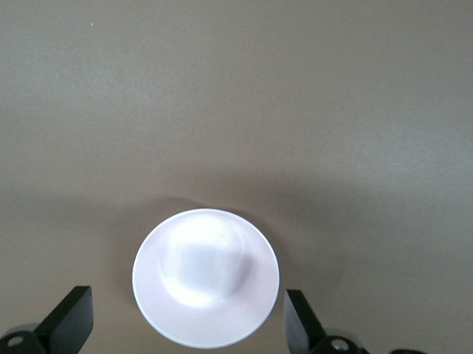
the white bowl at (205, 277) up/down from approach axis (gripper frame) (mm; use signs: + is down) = 35
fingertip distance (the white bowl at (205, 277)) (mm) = 138
